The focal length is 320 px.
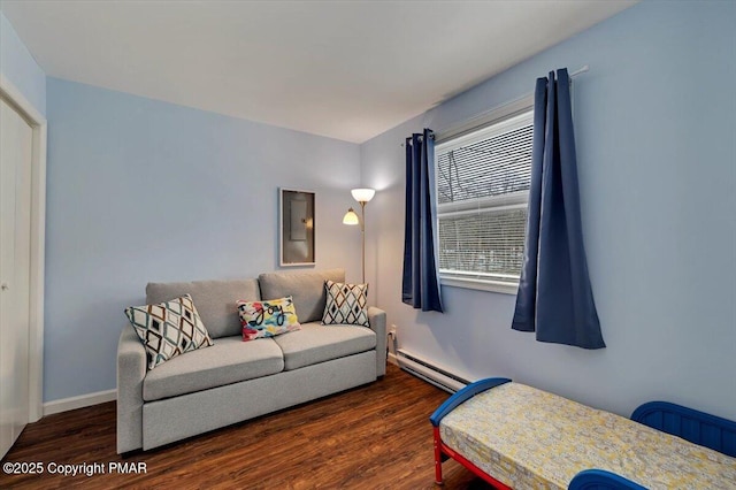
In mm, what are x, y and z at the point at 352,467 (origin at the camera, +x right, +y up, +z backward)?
(-87, -1247, -1798)

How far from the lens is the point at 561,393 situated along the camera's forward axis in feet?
6.56

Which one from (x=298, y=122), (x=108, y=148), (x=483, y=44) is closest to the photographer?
(x=483, y=44)

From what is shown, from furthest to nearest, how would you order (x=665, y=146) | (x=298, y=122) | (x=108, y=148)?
(x=298, y=122) → (x=108, y=148) → (x=665, y=146)

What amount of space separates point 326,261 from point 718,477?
123 inches

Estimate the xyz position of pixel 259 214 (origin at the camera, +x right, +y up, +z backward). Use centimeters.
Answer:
(-110, 31, -326)

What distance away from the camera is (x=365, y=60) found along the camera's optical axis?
217 centimetres

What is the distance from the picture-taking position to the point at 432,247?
110 inches

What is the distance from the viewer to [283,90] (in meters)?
2.58

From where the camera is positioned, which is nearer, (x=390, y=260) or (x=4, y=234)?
(x=4, y=234)

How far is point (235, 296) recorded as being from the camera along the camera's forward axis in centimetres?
279

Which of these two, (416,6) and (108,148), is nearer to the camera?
(416,6)

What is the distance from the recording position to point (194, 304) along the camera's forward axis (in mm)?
2604

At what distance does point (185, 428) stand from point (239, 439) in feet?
1.11

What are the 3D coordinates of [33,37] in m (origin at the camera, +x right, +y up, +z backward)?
(-2.03, 1.26, -1.95)

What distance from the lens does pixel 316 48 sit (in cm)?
204

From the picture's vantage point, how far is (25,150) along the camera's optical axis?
2160 mm

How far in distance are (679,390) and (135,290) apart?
363 centimetres

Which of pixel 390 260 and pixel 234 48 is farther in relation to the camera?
pixel 390 260

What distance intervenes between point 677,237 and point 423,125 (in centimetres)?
207

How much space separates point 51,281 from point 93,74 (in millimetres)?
1556

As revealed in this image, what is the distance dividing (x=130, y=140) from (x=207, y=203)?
746mm

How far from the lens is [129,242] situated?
104 inches
